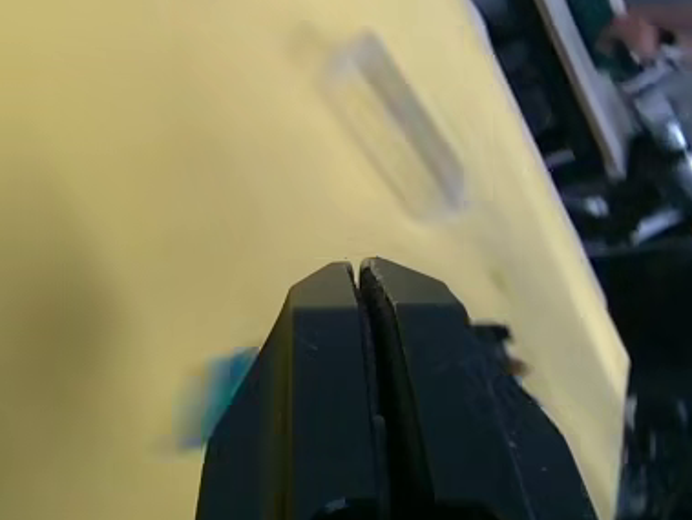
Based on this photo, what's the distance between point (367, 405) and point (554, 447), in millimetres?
approx. 17 mm

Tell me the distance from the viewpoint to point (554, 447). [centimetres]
approx. 6.7 cm

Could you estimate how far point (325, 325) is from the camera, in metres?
approx. 0.075 m

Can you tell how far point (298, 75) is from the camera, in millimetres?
approx. 304 mm

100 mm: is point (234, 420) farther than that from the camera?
no

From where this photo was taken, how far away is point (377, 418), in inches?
approx. 2.6 in

